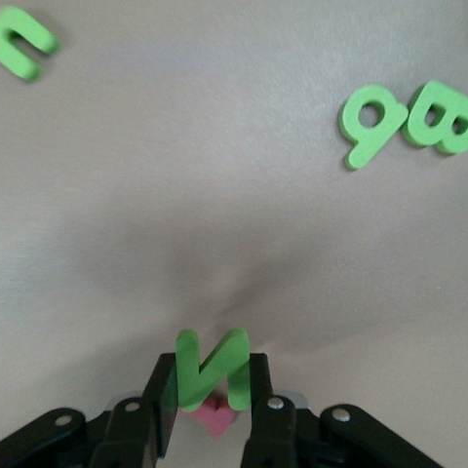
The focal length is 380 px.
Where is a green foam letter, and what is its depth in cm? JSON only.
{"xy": [462, 117], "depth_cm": 15.6}
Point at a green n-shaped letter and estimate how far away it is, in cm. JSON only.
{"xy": [228, 360], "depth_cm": 14.9}
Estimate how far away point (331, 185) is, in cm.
17.0
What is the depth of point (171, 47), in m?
0.162
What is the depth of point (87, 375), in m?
0.188
